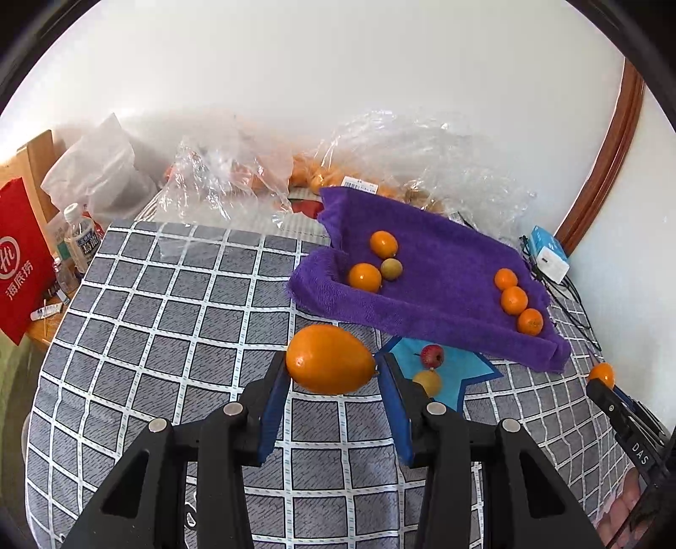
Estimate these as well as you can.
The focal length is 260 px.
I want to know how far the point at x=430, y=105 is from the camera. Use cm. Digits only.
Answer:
36.2
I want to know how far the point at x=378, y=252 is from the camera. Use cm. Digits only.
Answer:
30.6
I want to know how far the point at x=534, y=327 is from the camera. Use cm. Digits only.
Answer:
26.5
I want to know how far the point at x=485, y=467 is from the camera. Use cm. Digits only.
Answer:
5.7
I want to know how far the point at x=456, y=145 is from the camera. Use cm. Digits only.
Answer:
39.5
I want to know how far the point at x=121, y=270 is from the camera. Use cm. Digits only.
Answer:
21.2
